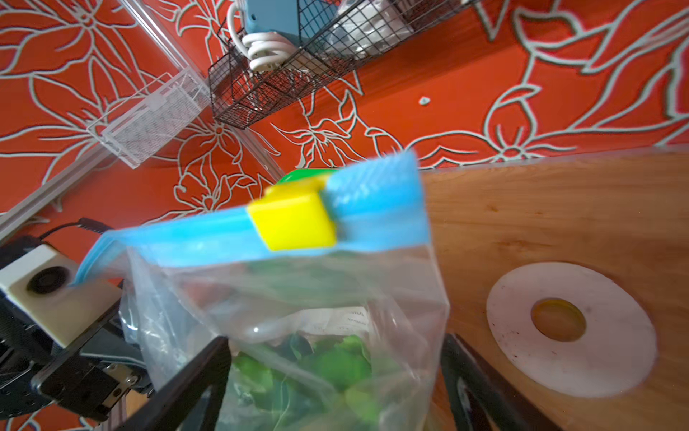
Q: Find how much the white disc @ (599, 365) is above or below the end effector axis, per the wrist camera.
A: Roughly 120 mm down.
Q: Forward gap along the gripper's axis between gripper tips and the white disc?
A: About 71 mm, forward only.
Q: Horizontal alignment with the white disc requires moving which way, left or right?
A: Right, judging by the image.
